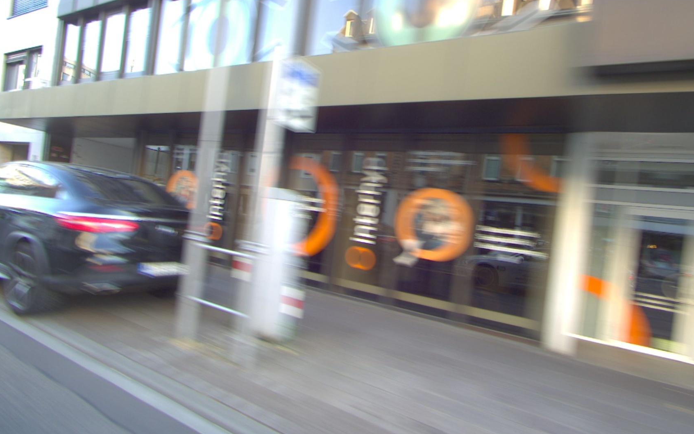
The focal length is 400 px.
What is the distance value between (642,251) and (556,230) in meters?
10.0

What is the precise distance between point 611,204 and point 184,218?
6.49m

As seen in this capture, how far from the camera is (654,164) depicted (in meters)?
6.53

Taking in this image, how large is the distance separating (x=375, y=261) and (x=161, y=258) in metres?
5.00

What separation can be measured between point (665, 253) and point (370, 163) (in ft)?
36.8

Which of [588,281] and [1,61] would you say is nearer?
[588,281]

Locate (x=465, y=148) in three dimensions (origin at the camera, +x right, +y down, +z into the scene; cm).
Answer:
(206, -115, 702)

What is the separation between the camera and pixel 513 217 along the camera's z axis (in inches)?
620

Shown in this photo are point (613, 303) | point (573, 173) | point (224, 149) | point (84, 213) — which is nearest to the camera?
point (84, 213)

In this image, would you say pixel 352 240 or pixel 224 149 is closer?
pixel 352 240

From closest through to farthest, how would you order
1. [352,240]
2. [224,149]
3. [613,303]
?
[613,303], [352,240], [224,149]

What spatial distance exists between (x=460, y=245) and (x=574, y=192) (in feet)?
5.79

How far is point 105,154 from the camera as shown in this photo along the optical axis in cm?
1515

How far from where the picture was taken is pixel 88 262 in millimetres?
4178

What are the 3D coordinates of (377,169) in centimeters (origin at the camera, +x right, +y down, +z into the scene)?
(55, -82, 721)

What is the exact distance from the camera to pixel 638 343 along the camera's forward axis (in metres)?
6.21

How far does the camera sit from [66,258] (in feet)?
13.7

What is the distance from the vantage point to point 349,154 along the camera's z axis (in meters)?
7.66

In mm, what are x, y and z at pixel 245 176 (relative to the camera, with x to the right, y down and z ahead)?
(-2249, -875, 9039)

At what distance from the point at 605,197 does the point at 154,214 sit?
674cm

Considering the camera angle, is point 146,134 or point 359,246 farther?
point 146,134

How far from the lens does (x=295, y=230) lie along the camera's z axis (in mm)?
4696

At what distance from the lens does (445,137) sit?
677 cm
